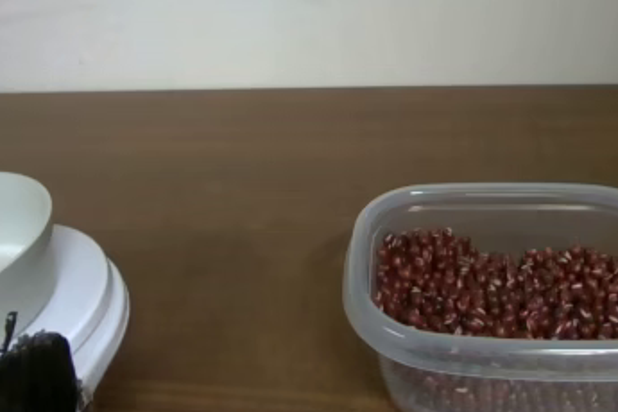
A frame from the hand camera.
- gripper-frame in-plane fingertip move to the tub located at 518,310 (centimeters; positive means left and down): (-7.0, 10.0)
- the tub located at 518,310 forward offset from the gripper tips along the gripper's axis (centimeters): 13.7
